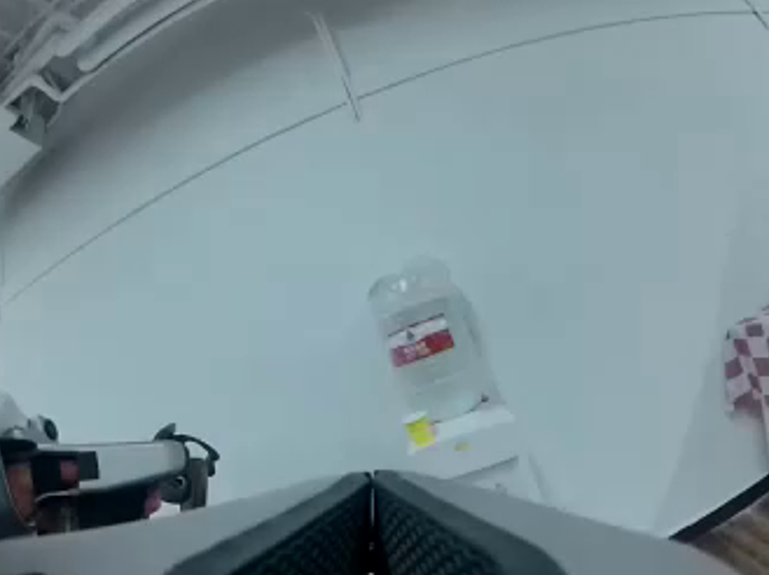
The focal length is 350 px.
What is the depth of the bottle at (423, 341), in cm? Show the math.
True span ≈ 23.4 cm
Opposite edges: (389, 353), (467, 327)
Span in the image = sqrt((467 - 389)^2 + (353 - 327)^2) = 82 px
Depth = focal length * true span / span in the image = 350 * 23.4 / 82 = 99.9 cm
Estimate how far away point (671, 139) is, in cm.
113.7
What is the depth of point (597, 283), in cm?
112.9
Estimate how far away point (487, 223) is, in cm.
123.2
